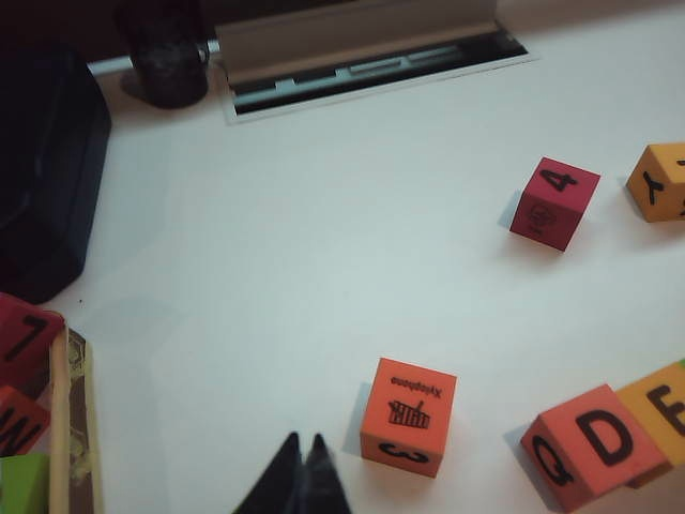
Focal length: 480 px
Is the spot at (280, 310) more than 20 centimeters from where the picture was taken? Answer: yes
Please determine whether the spot at (536, 410) is closer to the camera than the spot at (669, 85). Answer: yes
Tell which is farther away: the spot at (11, 298) or the spot at (247, 224). Answer: the spot at (247, 224)
Camera-to-spot at (328, 63) range? Answer: roughly 62.7 centimeters
Quick one: depth of the spot at (421, 330)? Answer: roughly 38.8 centimeters
Now find how far the spot at (280, 310) is from the spot at (421, 330). Answer: roughly 11.7 centimeters
Find the real distance, not the image one, between the spot at (11, 298) and the spot at (669, 85). Answer: roughly 68.2 centimeters
Please estimate how far the spot at (247, 224) lies from the spot at (328, 63). Answer: roughly 28.0 centimeters
